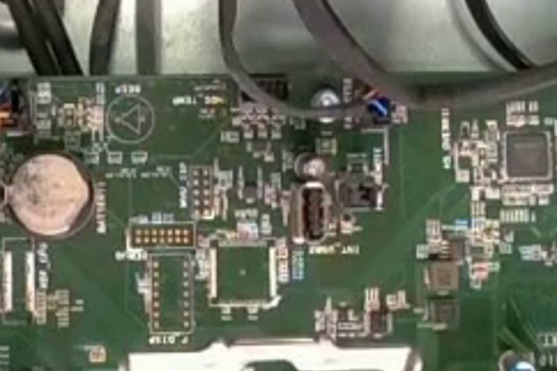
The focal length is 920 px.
Is the coin battery to the right of the cpu cover at (199,362) or to the left of it, in the image?
Answer: left
Check this for me: is the coin battery wider than 1 cm?
Answer: yes
Toward the cpu cover at (199,362) in the image: is the coin battery moved up or down?
Answer: down
